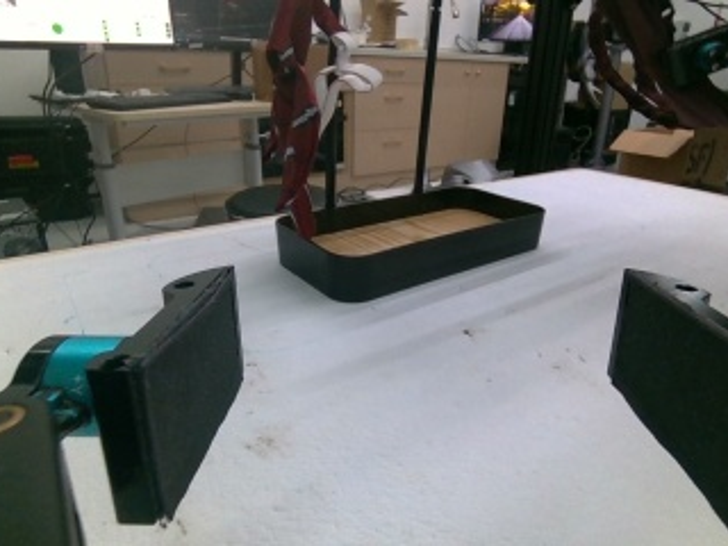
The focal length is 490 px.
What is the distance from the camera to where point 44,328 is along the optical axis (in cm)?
26.0

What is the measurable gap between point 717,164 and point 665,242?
7.771ft

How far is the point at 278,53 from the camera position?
23.7 cm

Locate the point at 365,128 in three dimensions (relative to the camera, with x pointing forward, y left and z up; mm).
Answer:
(3137, -9, 920)

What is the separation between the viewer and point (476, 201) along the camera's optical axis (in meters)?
0.439

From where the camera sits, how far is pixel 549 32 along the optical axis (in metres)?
1.476

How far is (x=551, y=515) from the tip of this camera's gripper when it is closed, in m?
0.097

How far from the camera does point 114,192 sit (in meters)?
1.680

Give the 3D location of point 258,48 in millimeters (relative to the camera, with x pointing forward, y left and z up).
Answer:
(1618, 347, 736)

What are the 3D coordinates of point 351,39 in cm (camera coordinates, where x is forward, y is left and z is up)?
(27.7, 0.7, 13.2)

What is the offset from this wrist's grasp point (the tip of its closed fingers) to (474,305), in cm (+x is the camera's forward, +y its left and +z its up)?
(18.2, -5.3, -1.4)

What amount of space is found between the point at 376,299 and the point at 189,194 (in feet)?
6.024

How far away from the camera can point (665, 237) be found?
16.74 inches

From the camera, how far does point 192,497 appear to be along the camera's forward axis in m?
0.163

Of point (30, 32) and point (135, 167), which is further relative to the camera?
point (135, 167)

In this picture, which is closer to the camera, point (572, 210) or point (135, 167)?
point (572, 210)

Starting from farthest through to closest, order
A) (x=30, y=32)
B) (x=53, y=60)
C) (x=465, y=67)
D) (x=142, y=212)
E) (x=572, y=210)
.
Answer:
1. (x=465, y=67)
2. (x=142, y=212)
3. (x=53, y=60)
4. (x=30, y=32)
5. (x=572, y=210)

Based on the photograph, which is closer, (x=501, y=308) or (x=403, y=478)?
(x=403, y=478)

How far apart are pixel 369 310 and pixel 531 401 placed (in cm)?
10.7

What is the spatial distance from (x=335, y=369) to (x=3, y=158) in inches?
106.37

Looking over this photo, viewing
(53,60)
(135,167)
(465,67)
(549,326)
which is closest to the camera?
(549,326)

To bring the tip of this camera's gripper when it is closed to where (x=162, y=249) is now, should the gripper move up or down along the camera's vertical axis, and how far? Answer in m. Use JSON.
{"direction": "up", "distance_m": 0.024}

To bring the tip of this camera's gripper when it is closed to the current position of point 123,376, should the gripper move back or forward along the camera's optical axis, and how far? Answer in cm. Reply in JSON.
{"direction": "back", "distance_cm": 4.8}

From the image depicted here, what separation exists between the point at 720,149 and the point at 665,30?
244.6cm

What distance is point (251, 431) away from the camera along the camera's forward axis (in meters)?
0.191

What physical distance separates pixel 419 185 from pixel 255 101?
1423 millimetres

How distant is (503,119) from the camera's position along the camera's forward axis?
12.118ft
